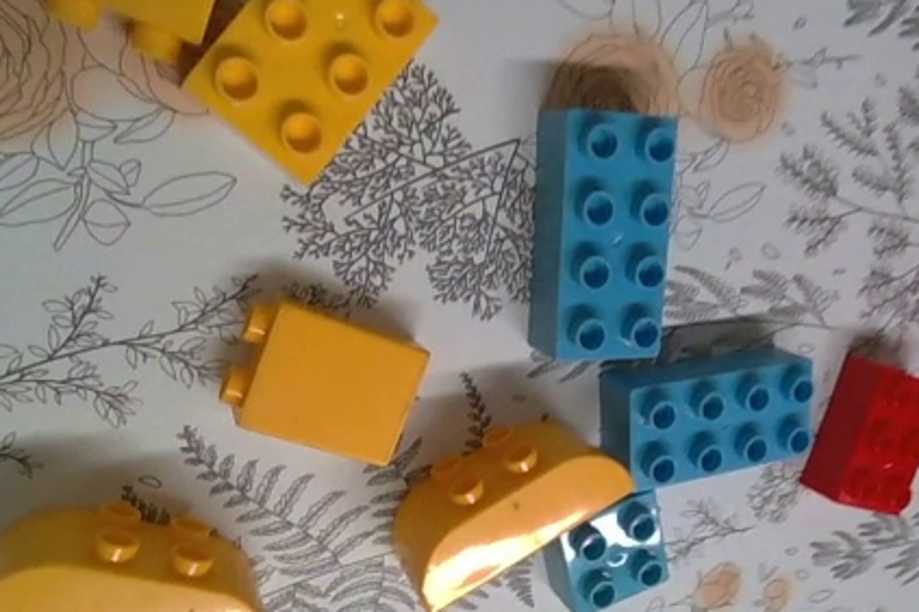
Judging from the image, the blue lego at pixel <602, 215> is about 6.1 cm long.
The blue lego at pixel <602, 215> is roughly 3.5 cm across.
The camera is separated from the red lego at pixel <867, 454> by 27.8 cm.
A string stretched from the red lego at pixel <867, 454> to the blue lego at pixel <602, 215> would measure 12.9 cm.
